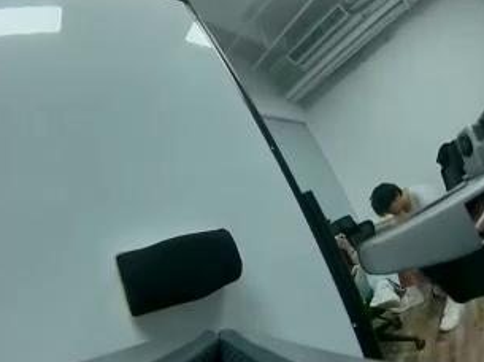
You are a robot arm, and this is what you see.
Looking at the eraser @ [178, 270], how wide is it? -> 5.2 centimeters.
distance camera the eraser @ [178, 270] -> 18.8 centimeters.
